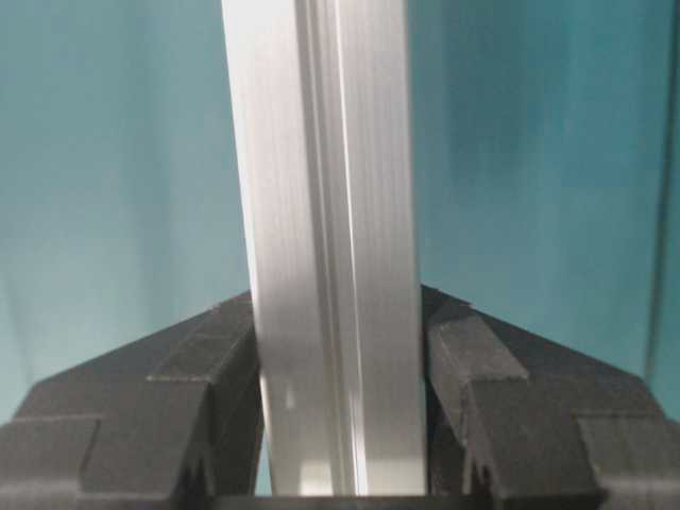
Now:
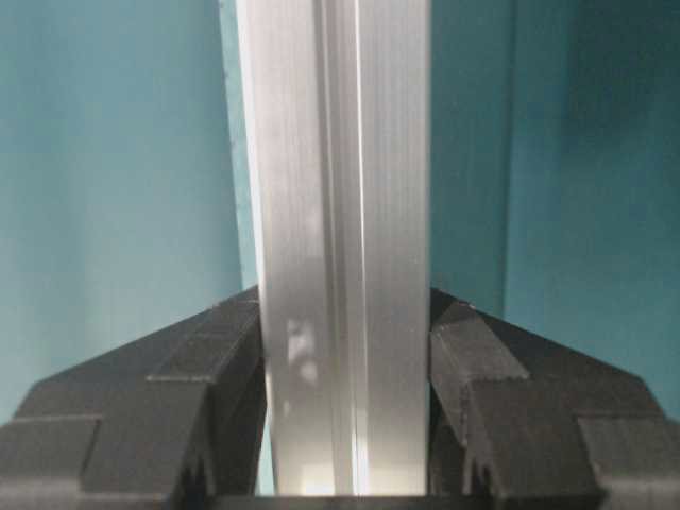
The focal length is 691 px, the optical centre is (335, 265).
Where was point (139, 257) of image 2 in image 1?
[204, 173]
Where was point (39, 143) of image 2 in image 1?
[142, 98]
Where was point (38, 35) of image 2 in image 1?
[144, 29]
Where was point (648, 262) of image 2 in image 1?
[536, 173]
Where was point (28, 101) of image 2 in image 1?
[135, 71]
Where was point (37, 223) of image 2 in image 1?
[138, 151]
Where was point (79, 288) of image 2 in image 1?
[164, 195]
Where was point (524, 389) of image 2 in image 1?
on the gripper
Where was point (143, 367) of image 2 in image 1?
on the gripper
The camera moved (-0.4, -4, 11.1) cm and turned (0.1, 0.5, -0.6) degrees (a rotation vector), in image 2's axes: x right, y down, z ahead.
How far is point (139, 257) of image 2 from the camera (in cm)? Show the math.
Match in image 1: (204, 173)
Lens distortion: small
With the camera's turn undone = (204, 173) rotated by (-0.1, -0.5, 0.6) degrees = (199, 173)
Shift in y = 173 − 257 = -84 px
Pixels from centre = 173 − 265 = -92 px
Depth = (focal length × move down − pixels from centre × move ahead) ÷ shift = (691 × (-4) − (-92) × 11.1) ÷ (-84) = (-2764 − (-1021.2)) ÷ (-84) = -1742.8 ÷ (-84) = 20.7 cm
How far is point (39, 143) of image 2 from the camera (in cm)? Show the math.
Match in image 1: (142, 98)
Lens distortion: small
With the camera's turn undone = (142, 98) rotated by (-0.1, -0.5, 0.6) degrees = (137, 97)
Shift in x = 137 − 39 = 98 px
Pixels from centre = 137 − 335 = -198 px
Depth = (focal length × move right − pixels from centre × move ahead) ÷ shift = (691 × (-0.4) − (-198) × 11.1) ÷ 98 = (-276.4 − (-2197.8)) ÷ 98 = 1921.4 ÷ 98 = 19.6 cm
